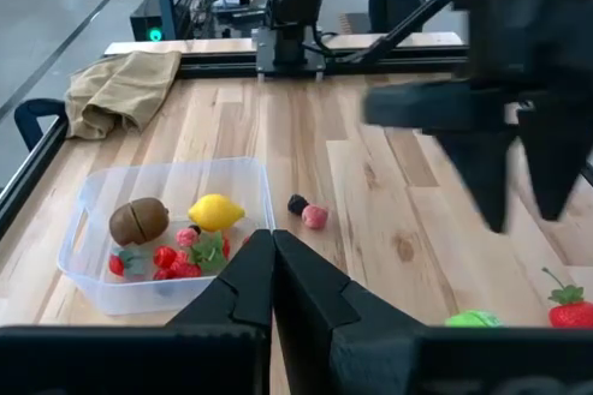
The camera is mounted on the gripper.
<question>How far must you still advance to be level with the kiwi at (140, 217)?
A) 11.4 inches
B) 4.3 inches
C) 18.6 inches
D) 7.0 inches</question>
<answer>A</answer>
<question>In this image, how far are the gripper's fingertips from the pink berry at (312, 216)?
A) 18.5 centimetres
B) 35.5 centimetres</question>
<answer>B</answer>
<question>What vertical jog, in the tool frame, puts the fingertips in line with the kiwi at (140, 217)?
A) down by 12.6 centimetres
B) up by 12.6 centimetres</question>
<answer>A</answer>
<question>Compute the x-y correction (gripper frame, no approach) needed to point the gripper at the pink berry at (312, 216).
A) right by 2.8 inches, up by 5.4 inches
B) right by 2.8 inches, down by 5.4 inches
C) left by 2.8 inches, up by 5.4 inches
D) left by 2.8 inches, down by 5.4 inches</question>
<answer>B</answer>
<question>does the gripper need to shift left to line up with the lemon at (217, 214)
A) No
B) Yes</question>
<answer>B</answer>
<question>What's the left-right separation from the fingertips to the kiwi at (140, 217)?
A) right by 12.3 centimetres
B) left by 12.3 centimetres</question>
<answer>B</answer>
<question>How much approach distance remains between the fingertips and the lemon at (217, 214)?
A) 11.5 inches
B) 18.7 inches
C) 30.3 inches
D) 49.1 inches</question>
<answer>A</answer>
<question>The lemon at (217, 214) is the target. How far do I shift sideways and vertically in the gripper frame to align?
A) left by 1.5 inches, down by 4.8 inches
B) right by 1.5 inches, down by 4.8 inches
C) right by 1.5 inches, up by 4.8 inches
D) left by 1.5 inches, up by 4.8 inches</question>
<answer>A</answer>
